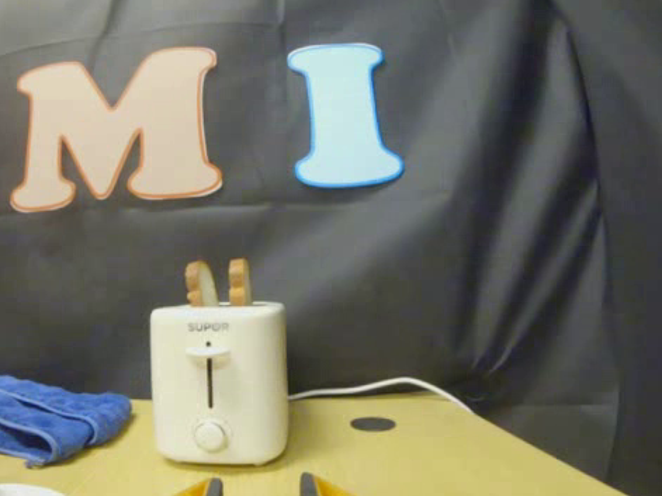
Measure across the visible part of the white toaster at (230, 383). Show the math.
Actual size ~ 13.4 cm
Endpoints: (153, 385), (286, 382)
Size in the image = sqrt((286 - 153)**2 + (385 - 382)**2) = 133 px
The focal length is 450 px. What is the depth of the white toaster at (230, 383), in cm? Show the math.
Depth = focal length * actual size / size in the image = 450 * 13.4 / 133 = 45.3 cm
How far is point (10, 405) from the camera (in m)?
0.471
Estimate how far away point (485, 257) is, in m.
0.693
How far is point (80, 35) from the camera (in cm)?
71.9
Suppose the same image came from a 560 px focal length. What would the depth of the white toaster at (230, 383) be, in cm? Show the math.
Depth = focal length * actual size / size in the image = 560 * 13.4 / 133 = 56.4 cm
